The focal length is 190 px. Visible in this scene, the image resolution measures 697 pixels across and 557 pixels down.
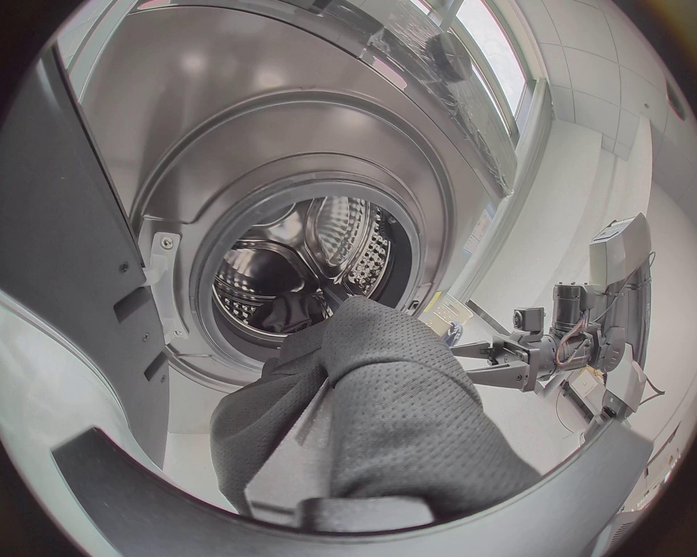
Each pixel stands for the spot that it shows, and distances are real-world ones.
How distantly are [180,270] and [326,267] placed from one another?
18.09 inches

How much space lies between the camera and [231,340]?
0.23 metres

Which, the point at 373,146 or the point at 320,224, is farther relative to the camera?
the point at 320,224

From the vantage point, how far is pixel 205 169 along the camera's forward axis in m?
0.11

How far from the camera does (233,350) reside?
8.80 inches

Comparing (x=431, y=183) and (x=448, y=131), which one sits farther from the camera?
(x=431, y=183)

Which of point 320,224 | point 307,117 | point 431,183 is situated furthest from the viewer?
point 320,224

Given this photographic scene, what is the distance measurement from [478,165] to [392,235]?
0.556 feet

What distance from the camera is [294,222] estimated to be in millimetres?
437

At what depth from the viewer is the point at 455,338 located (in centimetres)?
67.3

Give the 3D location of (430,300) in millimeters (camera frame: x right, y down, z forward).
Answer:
(173, 47, 376)

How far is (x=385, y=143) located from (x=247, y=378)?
0.38 metres

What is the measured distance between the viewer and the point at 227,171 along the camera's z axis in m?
0.12

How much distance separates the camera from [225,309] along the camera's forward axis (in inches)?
10.20

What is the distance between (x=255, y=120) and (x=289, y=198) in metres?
0.07

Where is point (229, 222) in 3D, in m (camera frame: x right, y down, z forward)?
(-0.098, -0.046, 0.136)

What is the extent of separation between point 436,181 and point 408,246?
9.6 centimetres

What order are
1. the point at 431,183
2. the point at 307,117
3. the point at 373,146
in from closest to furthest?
the point at 307,117 → the point at 373,146 → the point at 431,183

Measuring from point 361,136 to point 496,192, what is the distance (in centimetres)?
29.3

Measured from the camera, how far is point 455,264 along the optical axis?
34.3 centimetres

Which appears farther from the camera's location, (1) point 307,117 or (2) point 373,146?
(2) point 373,146

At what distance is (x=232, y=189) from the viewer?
12.7cm

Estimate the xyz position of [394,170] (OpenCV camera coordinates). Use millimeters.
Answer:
(48, -115, 180)
